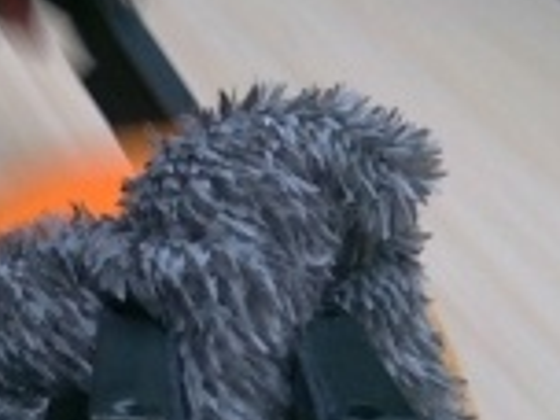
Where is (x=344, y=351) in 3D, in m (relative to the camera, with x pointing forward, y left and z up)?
(0.086, -0.007, -0.015)

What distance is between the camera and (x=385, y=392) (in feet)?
0.26

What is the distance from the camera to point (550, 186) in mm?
414

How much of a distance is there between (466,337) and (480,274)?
41 millimetres

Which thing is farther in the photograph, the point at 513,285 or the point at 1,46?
the point at 1,46

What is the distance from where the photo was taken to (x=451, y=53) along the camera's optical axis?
500 mm

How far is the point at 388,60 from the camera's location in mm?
470

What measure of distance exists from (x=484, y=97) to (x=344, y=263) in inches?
15.27

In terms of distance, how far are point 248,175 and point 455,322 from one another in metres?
0.24

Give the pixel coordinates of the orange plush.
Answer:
[27,193]

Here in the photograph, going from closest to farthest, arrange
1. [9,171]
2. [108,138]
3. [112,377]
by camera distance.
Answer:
[112,377] < [9,171] < [108,138]

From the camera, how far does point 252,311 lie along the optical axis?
87mm

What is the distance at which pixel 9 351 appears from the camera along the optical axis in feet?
0.28

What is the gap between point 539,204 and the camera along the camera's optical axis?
39.9cm

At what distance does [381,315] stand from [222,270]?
2.3 cm

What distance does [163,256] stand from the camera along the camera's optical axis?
87mm

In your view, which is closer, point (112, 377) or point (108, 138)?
point (112, 377)

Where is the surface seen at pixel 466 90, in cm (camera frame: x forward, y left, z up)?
(46.7, -9.7, 6.3)
